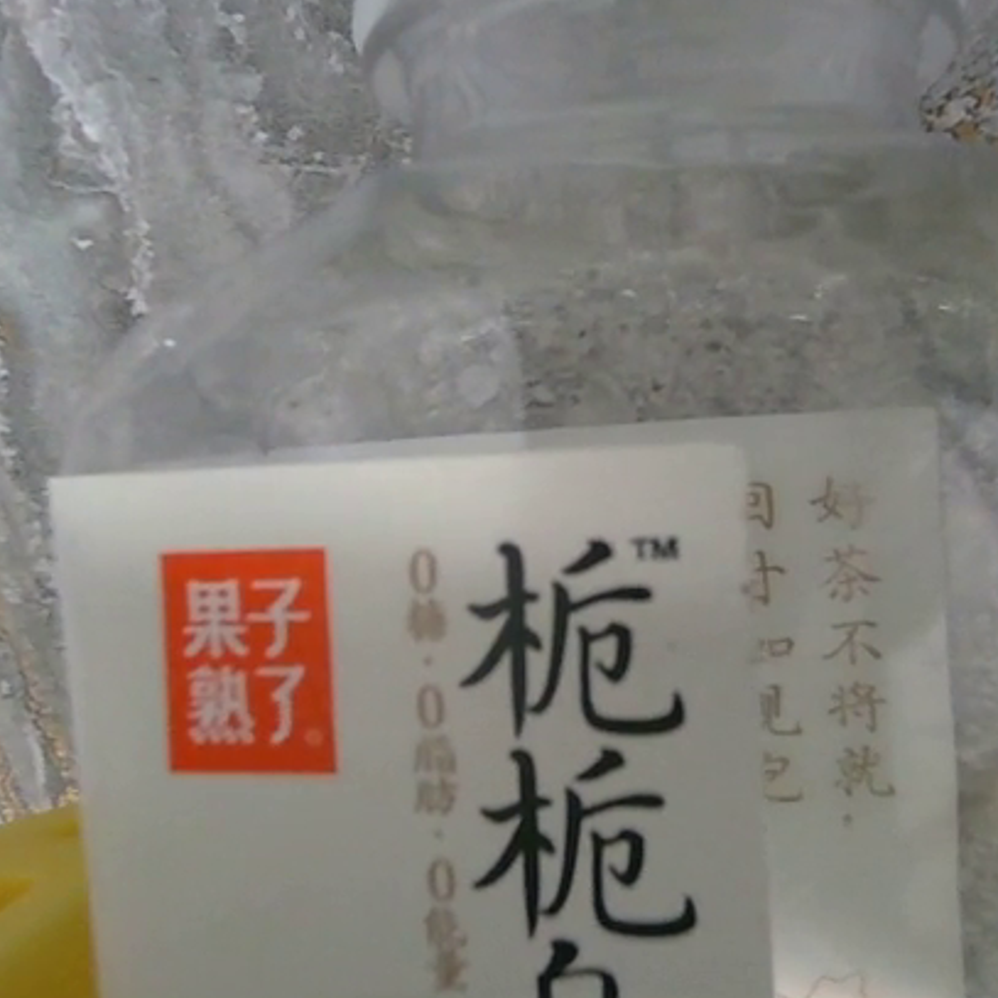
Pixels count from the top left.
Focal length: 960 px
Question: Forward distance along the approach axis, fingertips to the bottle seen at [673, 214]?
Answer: roughly 0.019 meters

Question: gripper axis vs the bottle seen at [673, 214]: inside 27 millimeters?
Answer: no

